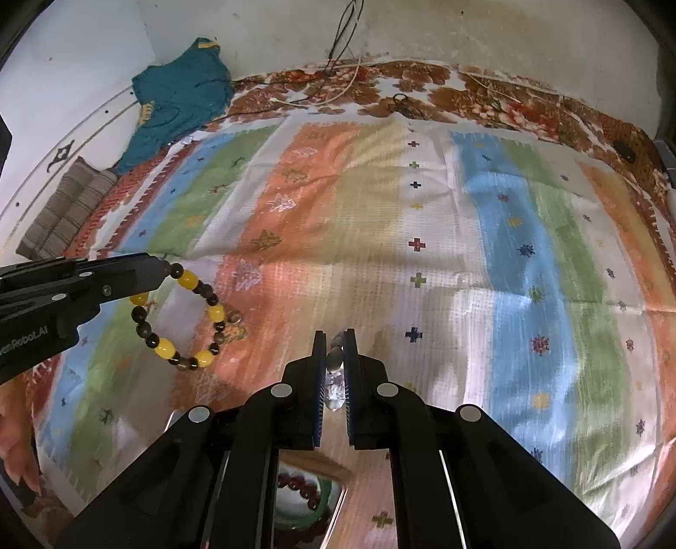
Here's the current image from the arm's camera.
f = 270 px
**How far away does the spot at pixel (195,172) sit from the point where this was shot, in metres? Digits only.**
0.476

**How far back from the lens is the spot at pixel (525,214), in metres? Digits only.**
0.306

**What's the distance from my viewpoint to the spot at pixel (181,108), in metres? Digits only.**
0.622

